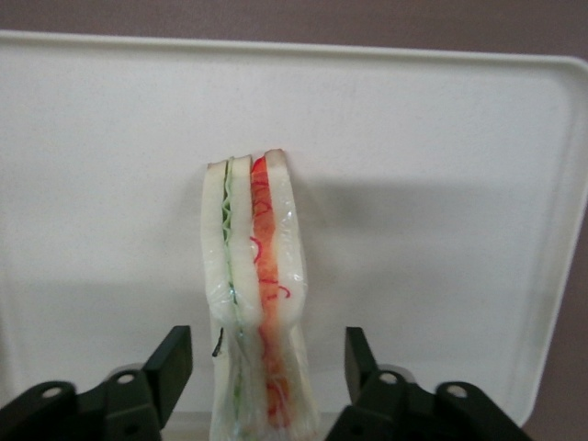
Prompt: What's the camera's distance to the tray at pixel (442, 183) in centimeters? Roughly is fine.
Response: 22

Prompt: Can you tell me which is farther away, the sandwich at pixel (253, 276) or the point at (312, 367)?
Response: point at (312, 367)

Prompt: How far does the camera sit from the point at (62, 199) in centimeters? Roughly is fine.
Response: 21

Prompt: Say how far the sandwich at pixel (253, 276) is from the point at (165, 175). In centimeters, please. Roughly is fine.
Response: 9

Prompt: Estimate the distance between the camera and the point at (62, 299). In centimeters, please. Roughly is fine.
Response: 23

Prompt: Along the viewing direction, how far away is the point at (520, 304) in centimeters? Roughly is fine.
Response: 24

Prompt: Which of the point at (165, 175) and the point at (472, 369) is at the front, depth-wise?
Response: point at (165, 175)

